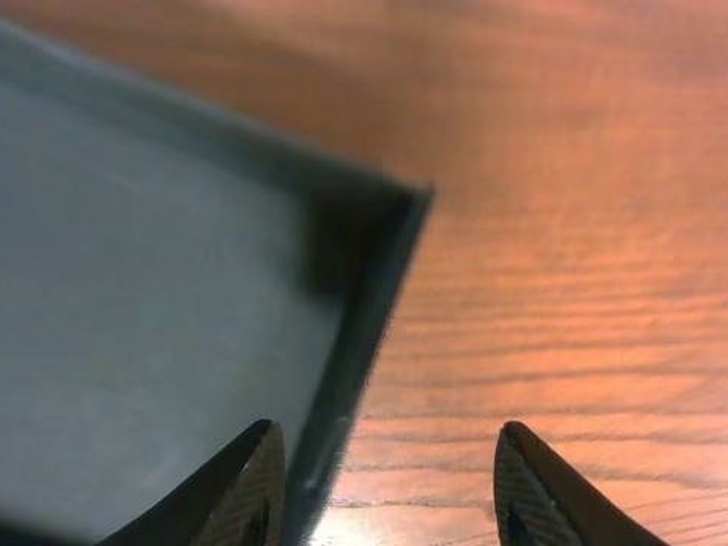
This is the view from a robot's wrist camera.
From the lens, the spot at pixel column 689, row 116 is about 221 mm away.
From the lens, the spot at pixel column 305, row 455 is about 195 mm away.
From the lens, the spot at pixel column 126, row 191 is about 189 mm away.
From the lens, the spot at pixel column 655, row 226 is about 218 mm away.
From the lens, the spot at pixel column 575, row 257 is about 212 mm away.
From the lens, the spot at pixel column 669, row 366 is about 217 mm away.
